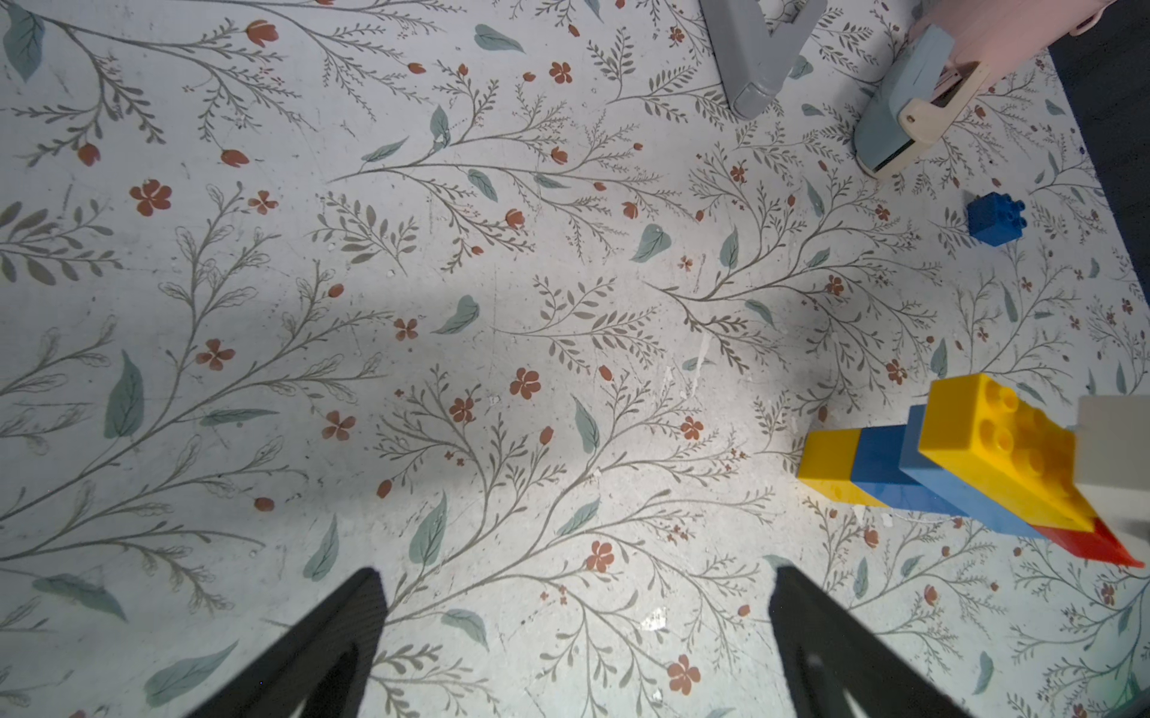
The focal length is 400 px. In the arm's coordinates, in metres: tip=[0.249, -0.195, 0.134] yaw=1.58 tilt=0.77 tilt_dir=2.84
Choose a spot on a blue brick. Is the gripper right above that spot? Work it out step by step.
Blue brick: at (876, 474)
Where the gripper would land: (507, 524)
Gap right in the picture ~ 0.187 m
Gap up in the picture ~ 0.022 m
Picture right, in the arm's axes = (cos(yaw), sin(yaw)) = (cos(1.58), sin(1.58)) = (-0.009, 1.000)
Picture up, in the arm's axes = (-sin(yaw), cos(yaw)) = (-1.000, -0.009)
Move = gap right * picture right + gap up * picture up = 0.187 * (-0.009, 1.000) + 0.022 * (-1.000, -0.009) = (-0.024, 0.187) m
Goal = tip + move = (0.249, -0.195) + (-0.024, 0.187) = (0.225, -0.008) m
Length of the move = sqrt((-0.024)**2 + 0.187**2) = 0.189 m
Lined up (within 0.02 m)? 0.189 >= 0.02, so no
